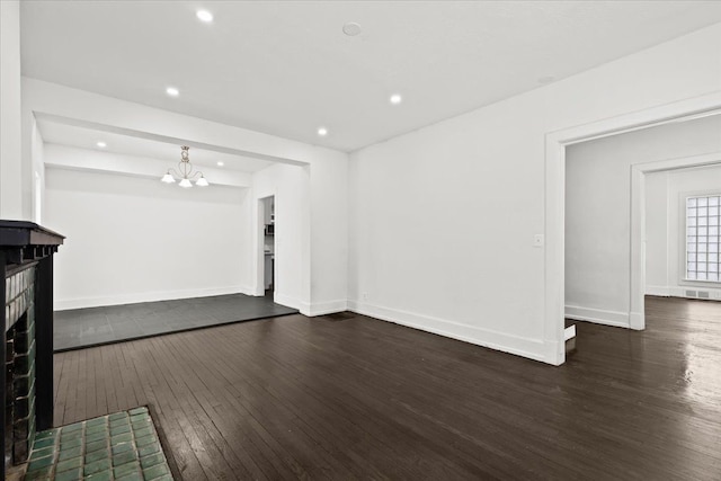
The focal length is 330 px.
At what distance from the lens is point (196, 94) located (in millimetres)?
3699

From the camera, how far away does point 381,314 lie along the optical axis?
5.38 meters

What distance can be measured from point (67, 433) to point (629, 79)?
5.13 m

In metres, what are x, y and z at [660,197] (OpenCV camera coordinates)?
(6.93, -0.99, 7.71)

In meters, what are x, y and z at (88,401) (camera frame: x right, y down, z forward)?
(-2.17, 1.29, 2.67)

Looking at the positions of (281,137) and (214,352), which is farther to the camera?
(281,137)

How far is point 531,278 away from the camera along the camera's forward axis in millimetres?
3600

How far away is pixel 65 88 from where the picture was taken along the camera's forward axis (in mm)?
3508

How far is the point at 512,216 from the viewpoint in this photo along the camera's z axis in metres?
3.77

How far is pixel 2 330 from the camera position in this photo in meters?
1.22

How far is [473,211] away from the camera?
163 inches

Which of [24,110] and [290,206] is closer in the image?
[24,110]

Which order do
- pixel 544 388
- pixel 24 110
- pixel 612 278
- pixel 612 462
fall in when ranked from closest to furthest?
pixel 612 462 → pixel 544 388 → pixel 24 110 → pixel 612 278

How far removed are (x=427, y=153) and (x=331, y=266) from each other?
8.20 feet

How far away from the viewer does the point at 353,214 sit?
236 inches

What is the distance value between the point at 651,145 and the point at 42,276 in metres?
6.94

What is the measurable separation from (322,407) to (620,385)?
253cm

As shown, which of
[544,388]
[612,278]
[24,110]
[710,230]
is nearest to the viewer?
[544,388]

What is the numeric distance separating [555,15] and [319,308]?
4.77 m

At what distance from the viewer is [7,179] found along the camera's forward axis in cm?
204

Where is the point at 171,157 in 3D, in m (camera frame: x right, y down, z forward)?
(-3.54, -1.56, 6.27)

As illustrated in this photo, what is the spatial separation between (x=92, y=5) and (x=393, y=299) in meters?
4.54

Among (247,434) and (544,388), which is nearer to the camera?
(247,434)
